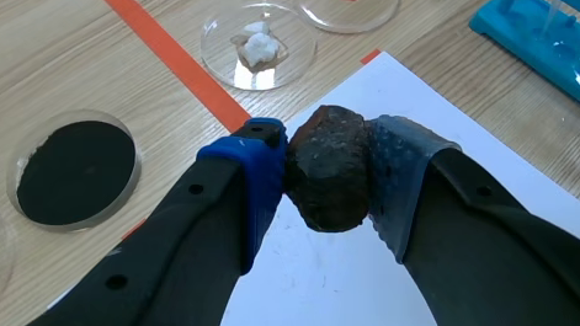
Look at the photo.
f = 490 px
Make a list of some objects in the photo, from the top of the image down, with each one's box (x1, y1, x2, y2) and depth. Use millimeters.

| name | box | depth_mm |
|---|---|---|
| white chunk | [241, 32, 280, 68] | 374 |
| clear petri dish | [6, 109, 142, 231] | 332 |

